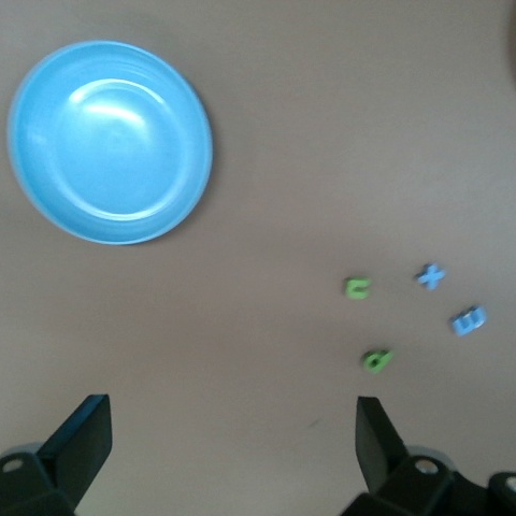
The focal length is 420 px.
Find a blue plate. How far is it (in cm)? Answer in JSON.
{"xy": [111, 144], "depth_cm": 43.8}
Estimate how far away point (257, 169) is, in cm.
45.9
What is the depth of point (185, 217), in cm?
46.6
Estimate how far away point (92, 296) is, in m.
0.483
